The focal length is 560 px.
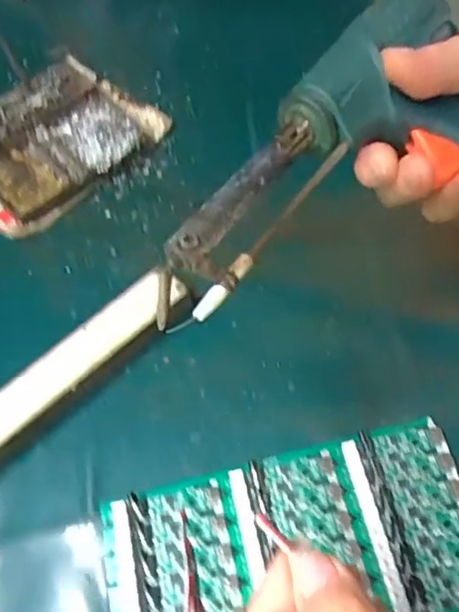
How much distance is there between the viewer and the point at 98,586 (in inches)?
10.77

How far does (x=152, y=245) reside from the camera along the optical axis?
0.408 meters

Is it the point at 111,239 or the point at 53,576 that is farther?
the point at 111,239

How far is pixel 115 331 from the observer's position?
0.350 meters

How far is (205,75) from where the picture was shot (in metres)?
0.498

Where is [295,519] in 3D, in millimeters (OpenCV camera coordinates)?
(34, 112, 276)

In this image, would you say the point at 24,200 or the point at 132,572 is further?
the point at 24,200

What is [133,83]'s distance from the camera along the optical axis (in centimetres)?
51.2

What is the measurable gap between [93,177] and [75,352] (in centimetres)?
15.1

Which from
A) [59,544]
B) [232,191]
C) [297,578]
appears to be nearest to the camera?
[297,578]

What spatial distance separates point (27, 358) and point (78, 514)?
0.364ft

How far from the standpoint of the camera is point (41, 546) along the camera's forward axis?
291 millimetres

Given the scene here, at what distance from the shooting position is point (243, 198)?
23.0cm

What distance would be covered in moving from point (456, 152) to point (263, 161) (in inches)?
3.45

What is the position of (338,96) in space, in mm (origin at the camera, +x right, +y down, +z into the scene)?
(46, -83, 244)

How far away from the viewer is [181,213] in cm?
42.3

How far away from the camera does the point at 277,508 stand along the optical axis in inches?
11.09

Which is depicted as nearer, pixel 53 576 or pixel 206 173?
pixel 53 576

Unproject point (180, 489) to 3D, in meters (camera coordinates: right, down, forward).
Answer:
(-0.026, 0.100, 0.296)

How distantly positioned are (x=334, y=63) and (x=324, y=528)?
21.3cm

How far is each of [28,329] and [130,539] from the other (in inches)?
6.25

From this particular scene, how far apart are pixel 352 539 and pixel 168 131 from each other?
0.330m

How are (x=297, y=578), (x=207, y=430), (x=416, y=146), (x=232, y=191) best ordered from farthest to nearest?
(x=207, y=430) > (x=416, y=146) > (x=232, y=191) > (x=297, y=578)
